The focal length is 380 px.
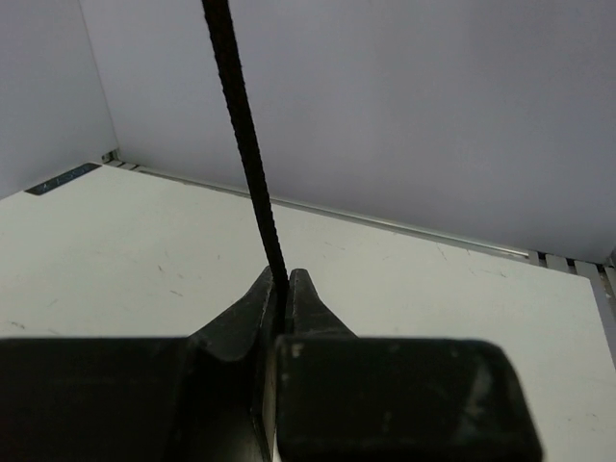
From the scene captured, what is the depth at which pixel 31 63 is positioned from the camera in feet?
1.636

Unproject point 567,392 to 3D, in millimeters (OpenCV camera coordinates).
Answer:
(197, 117, 276)

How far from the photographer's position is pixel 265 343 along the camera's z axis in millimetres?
86

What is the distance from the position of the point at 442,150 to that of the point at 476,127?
0.044 m

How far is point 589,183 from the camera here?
0.407 metres

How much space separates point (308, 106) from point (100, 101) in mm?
359

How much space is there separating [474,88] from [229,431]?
43.9cm

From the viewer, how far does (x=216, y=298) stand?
0.353m

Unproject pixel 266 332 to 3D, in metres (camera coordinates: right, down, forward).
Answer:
(-0.008, 0.023, 0.088)

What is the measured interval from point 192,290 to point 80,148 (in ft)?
1.271

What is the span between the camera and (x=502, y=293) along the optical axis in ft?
1.190

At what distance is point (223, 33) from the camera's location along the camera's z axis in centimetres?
6.7

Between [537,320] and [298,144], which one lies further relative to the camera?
[298,144]

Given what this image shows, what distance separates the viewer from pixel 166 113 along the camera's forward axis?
0.577 meters

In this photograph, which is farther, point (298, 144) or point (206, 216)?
point (298, 144)

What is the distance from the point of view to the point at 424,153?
45.6cm
